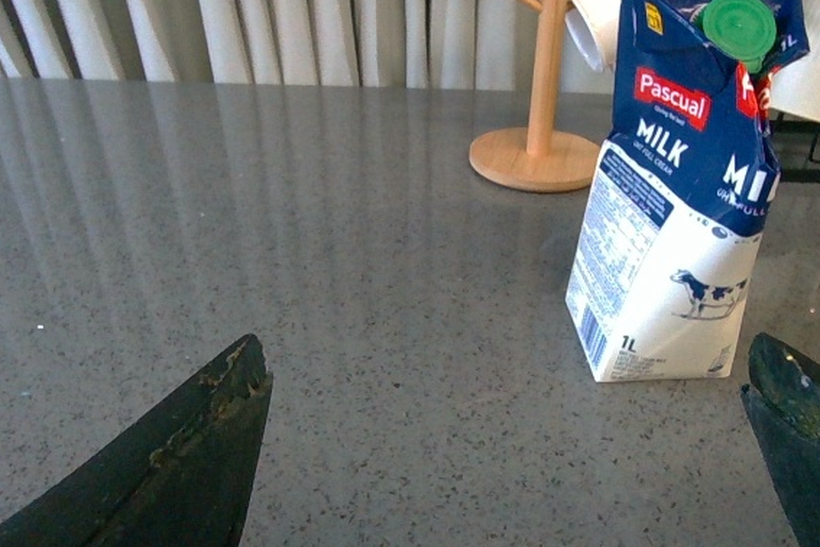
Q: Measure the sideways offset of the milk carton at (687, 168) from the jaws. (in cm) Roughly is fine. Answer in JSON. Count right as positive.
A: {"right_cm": 10}
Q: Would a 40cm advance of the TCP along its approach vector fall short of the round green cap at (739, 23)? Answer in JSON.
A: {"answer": false}
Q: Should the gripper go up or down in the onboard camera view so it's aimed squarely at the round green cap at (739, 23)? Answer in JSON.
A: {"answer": "up"}
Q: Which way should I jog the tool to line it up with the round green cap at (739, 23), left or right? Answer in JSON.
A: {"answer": "right"}
